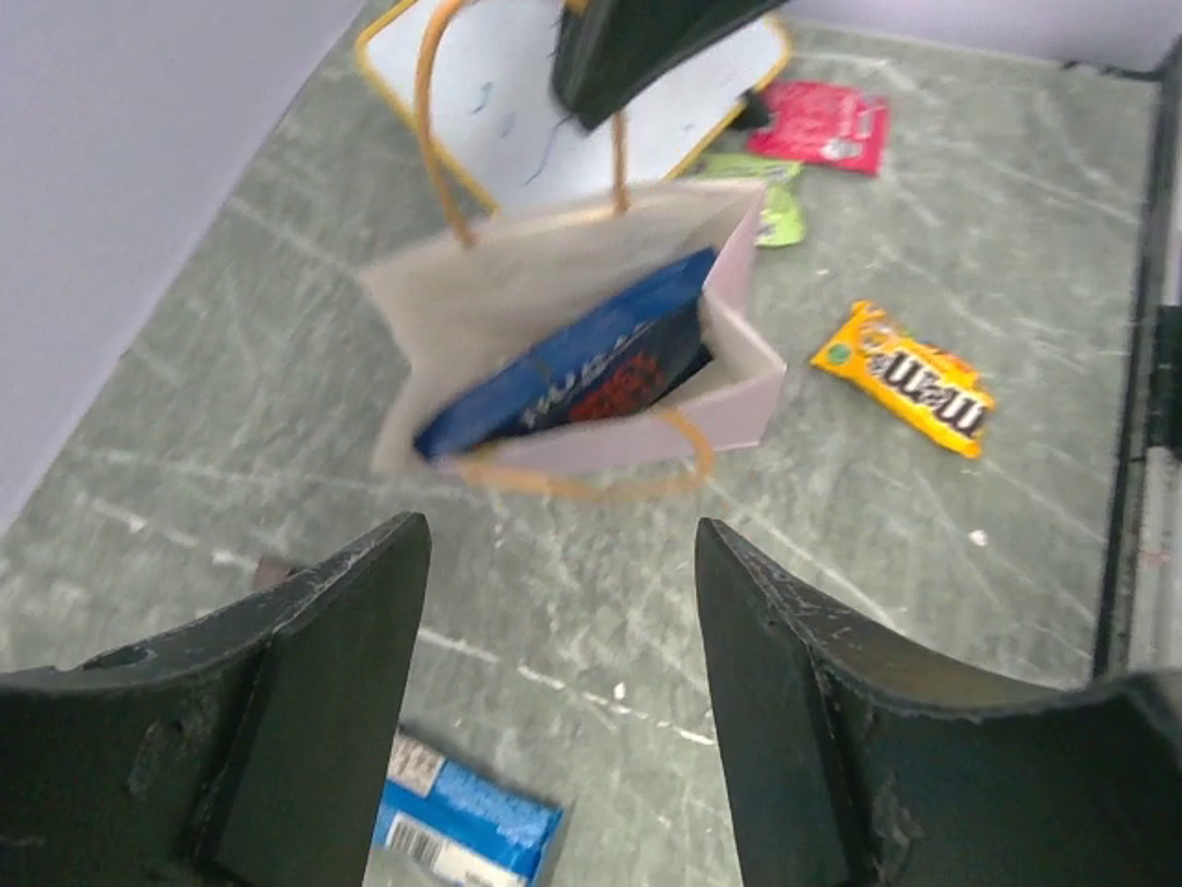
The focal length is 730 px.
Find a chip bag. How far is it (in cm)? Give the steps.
Position in the image: (916, 379)
Opposite edges: (837, 331), (983, 422)
Span in the image = √((983 - 837)² + (422 - 331)²) = 172 px
Physical span ≈ 11.0 cm
Distance = focal length × physical span / span in the image = 730 × 11.0 / 172 = 46.7 cm
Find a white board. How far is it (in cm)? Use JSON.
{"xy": [523, 156], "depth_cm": 50.9}
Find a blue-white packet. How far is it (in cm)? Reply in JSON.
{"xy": [482, 836], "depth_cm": 39.2}
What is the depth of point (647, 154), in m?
0.544
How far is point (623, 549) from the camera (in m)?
0.468
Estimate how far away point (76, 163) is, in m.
0.497
